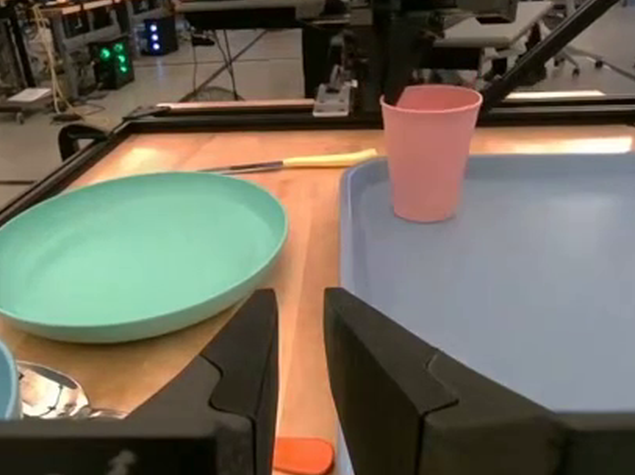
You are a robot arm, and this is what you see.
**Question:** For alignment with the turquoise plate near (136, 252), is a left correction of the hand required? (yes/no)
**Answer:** yes

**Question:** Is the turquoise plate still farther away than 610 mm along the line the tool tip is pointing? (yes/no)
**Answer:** no

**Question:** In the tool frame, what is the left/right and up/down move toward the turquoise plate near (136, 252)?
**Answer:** 116 mm to the left and 137 mm down

